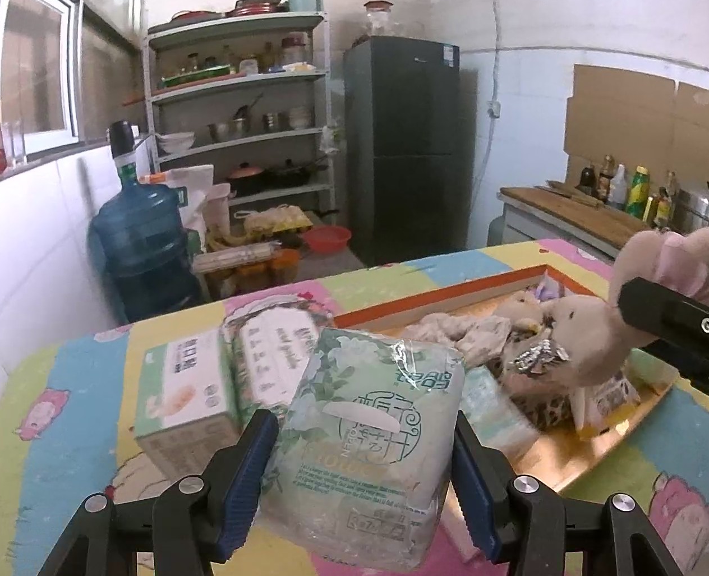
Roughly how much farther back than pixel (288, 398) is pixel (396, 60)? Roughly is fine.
Approximately 139 centimetres.
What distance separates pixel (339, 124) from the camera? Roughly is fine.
Approximately 212 centimetres.
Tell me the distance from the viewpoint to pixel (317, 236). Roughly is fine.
Approximately 130 centimetres.
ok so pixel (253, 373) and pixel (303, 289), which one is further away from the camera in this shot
Pixel (303, 289).
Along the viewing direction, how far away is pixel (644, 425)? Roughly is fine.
Approximately 21 centimetres.
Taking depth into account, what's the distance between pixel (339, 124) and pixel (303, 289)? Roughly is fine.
Approximately 201 centimetres.
